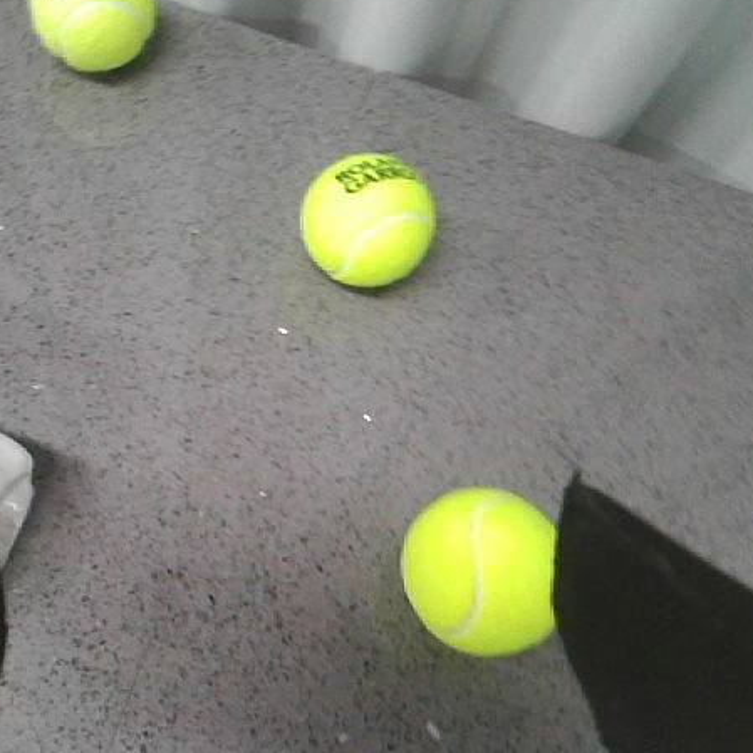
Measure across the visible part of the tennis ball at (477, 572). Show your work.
True span ≈ 6.4 cm
Edge pixels: (476, 654), (479, 488)
Span in pixels = √((479 - 476)² + (654 - 488)²) = 166 px
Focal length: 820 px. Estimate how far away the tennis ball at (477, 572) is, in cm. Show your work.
Distance from the camera = focal length · true span / span in pixels = 820 · 6.4 / 166 = 31.6 cm
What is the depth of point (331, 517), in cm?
38.0
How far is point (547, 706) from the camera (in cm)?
35.2
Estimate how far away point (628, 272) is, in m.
0.472
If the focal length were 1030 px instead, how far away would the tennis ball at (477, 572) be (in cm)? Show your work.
Distance from the camera = focal length · true span / span in pixels = 1030 · 6.4 / 166 = 39.7 cm
